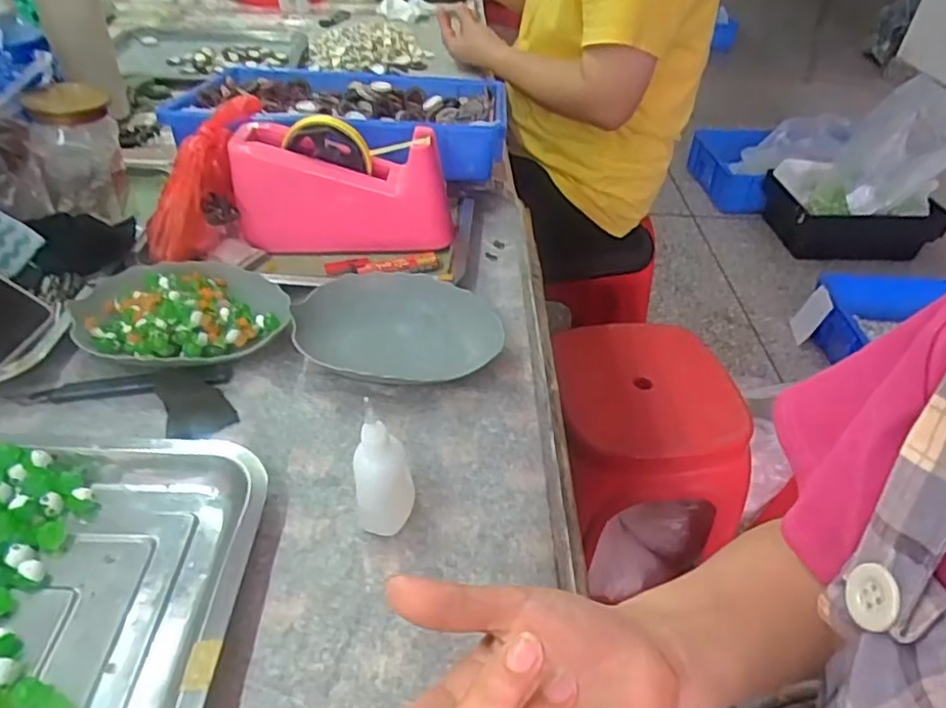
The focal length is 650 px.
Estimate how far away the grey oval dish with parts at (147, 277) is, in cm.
52.9
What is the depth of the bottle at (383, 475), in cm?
38.7
